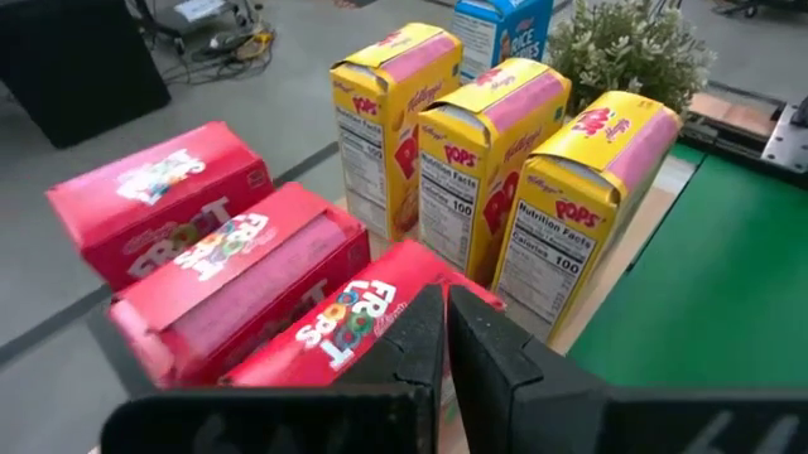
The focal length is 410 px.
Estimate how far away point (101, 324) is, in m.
0.21
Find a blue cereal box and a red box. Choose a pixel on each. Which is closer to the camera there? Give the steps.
Blue cereal box: at (498, 25), depth: about 26.6 cm
Red box: at (243, 284), depth: about 12.1 cm
Depths: 12.1 < 26.6
Closer: red box
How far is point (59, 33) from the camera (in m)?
1.75
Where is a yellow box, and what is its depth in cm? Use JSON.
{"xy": [486, 124], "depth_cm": 17.1}
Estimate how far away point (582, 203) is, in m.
0.15
